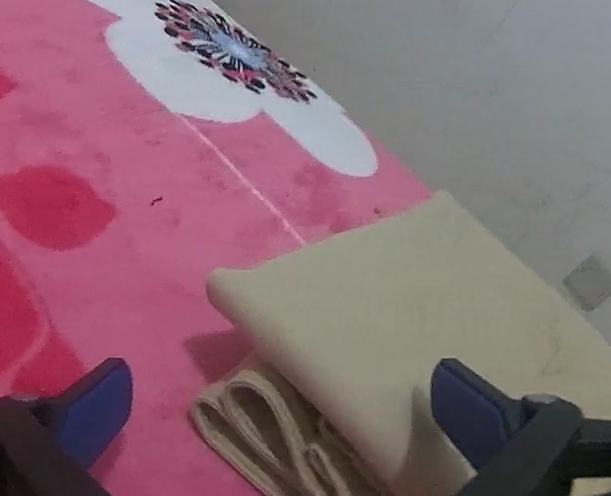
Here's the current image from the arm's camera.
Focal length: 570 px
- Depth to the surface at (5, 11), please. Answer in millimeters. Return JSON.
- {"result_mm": 260}
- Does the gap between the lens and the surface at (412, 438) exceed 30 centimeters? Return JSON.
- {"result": false}
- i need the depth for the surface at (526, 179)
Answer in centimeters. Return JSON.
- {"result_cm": 100.0}
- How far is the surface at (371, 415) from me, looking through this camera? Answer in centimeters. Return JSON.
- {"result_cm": 14.9}
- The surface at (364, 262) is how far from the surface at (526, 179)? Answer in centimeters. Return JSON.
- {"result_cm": 90.2}
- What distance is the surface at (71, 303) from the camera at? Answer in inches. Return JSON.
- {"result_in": 7.0}
